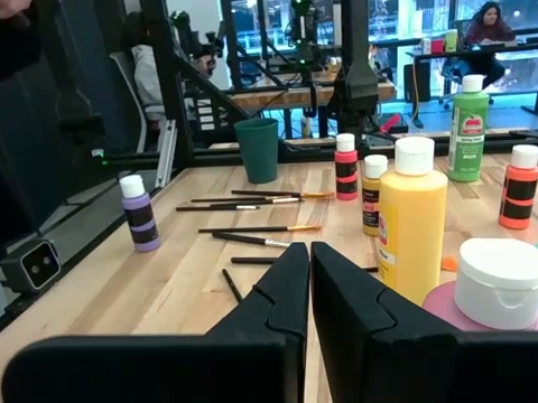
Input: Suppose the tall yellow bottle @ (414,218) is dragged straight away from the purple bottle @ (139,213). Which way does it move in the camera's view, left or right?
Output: right
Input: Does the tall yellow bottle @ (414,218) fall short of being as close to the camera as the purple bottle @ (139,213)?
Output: no
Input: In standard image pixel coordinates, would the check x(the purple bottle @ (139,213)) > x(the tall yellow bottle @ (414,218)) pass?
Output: no
